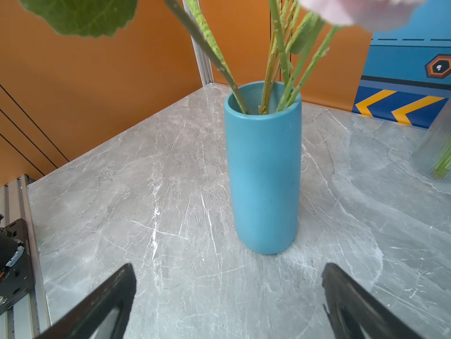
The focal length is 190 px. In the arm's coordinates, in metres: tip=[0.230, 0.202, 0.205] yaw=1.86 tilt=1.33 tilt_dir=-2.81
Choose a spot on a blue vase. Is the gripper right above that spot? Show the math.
Blue vase: at (263, 176)
Going straight down, the gripper lands: below the picture
Gap right in the picture ≈ 0.030 m
Gap up in the picture ≈ 0.095 m
Picture right, in the arm's axes = (cos(yaw), sin(yaw)) = (cos(1.86), sin(1.86)) = (-0.285, 0.958)
Picture up, in the arm's axes = (-sin(yaw), cos(yaw)) = (-0.958, -0.285)
Move = gap right * picture right + gap up * picture up = 0.030 * (-0.285, 0.958) + 0.095 * (-0.958, -0.285) = (-0.100, 0.002) m
Target = tip + move = (0.230, 0.202) + (-0.100, 0.002) = (0.130, 0.204) m
Distance to move = sqrt((-0.100)^2 + 0.002^2) = 0.100 m
Lined up (within 0.02 m)? 0.100 >= 0.02, so no
